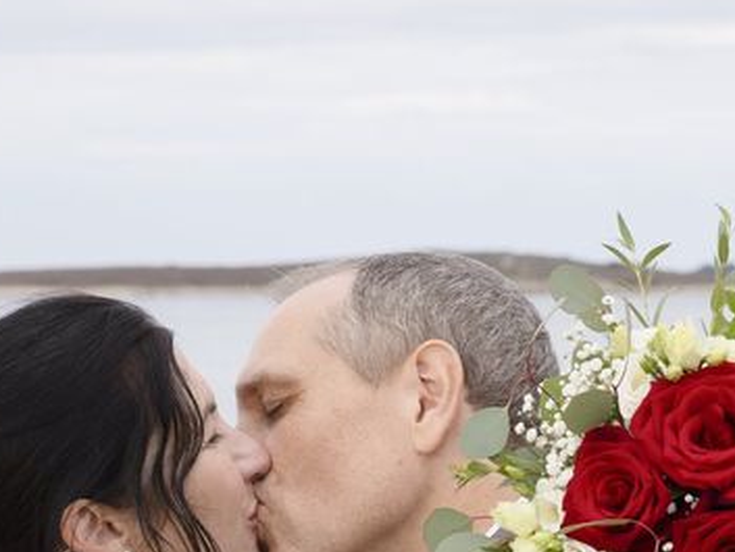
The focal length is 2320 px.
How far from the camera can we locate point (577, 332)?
4020 millimetres

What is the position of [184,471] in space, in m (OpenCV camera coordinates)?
(-0.36, 0.38, 4.58)

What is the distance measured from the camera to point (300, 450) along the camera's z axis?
4818mm

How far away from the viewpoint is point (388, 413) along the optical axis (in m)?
4.76

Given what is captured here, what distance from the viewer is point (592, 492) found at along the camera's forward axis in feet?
12.4

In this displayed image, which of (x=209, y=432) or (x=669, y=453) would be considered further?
(x=209, y=432)

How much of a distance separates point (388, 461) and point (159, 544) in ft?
1.69

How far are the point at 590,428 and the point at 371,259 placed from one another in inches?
44.6

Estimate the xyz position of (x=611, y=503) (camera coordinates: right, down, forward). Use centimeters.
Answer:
(39, 36, 375)

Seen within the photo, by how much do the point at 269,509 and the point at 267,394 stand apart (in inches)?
9.4

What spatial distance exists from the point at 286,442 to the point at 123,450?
474mm

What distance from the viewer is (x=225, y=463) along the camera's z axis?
4701 mm

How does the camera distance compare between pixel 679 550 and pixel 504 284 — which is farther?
pixel 504 284

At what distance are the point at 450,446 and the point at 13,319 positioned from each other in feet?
3.01

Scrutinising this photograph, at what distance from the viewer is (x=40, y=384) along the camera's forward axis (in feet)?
14.6

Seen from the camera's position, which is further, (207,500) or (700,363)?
(207,500)

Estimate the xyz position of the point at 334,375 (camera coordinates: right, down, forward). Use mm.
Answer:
(-69, 206, 4809)

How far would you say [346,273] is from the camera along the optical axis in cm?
488

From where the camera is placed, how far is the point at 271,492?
489cm

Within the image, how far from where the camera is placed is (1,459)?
4.43 metres

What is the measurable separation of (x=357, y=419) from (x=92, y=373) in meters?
0.60
